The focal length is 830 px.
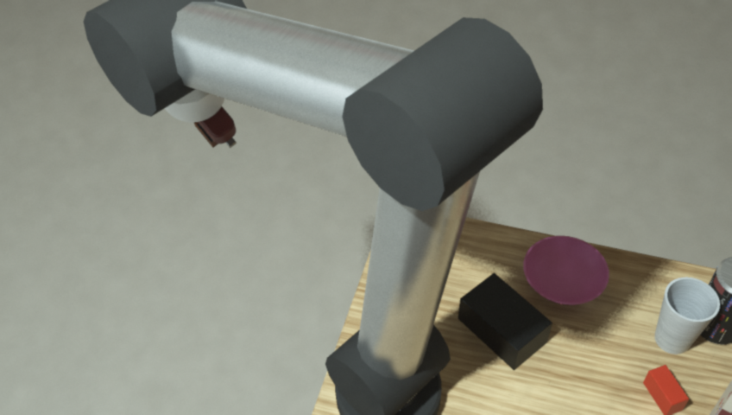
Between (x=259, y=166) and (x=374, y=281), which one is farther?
(x=259, y=166)

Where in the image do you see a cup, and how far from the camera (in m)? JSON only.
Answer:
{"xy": [688, 304], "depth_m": 1.129}

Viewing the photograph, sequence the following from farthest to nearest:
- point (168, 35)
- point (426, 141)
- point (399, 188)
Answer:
point (168, 35) > point (399, 188) > point (426, 141)

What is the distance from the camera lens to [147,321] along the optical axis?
2159 millimetres

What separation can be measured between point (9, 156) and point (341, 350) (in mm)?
1896

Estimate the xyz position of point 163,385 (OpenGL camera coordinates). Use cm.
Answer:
(-49.5, -43.4, -204.1)

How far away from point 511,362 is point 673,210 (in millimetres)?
1409

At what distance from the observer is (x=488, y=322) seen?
1.12m

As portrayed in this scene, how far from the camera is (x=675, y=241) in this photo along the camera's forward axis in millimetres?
2277

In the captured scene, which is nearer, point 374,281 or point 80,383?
point 374,281

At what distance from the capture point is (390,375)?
0.98m

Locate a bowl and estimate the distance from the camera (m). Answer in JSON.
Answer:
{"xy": [565, 270], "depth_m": 1.229}

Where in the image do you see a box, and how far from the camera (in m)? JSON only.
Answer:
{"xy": [504, 321], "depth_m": 1.118}

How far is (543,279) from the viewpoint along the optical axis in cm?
121.9

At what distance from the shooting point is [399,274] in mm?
785

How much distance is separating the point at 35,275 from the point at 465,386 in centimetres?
153.9

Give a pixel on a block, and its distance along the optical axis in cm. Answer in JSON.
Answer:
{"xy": [665, 390], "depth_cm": 106.8}

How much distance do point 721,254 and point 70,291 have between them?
1.75 meters

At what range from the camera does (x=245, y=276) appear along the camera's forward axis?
7.354ft

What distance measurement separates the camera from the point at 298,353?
208.8 centimetres

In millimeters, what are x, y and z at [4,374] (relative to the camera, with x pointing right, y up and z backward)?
(-896, -414, -2071)
